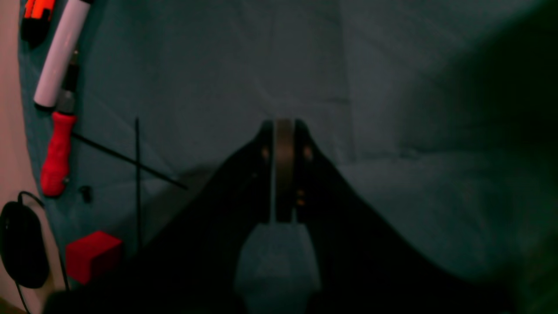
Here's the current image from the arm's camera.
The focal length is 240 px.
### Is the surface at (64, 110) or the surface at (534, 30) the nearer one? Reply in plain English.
Of the surface at (64, 110) and the surface at (534, 30), the one in front from the camera's view is the surface at (534, 30).

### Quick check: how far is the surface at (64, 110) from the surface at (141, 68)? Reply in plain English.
The Euclidean distance from the surface at (64, 110) to the surface at (141, 68) measures 8.7 cm.

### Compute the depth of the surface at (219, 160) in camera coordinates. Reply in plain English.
The surface at (219, 160) has a depth from the camera of 17.9 cm.

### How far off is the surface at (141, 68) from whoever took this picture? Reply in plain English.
Judging by eye, the surface at (141, 68) is 18.9 cm from the camera.

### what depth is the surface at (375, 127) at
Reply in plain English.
Relative to the camera, the surface at (375, 127) sits at a depth of 14.3 cm.

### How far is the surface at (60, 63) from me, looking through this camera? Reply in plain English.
Looking through the camera, the surface at (60, 63) is about 19.5 cm away.

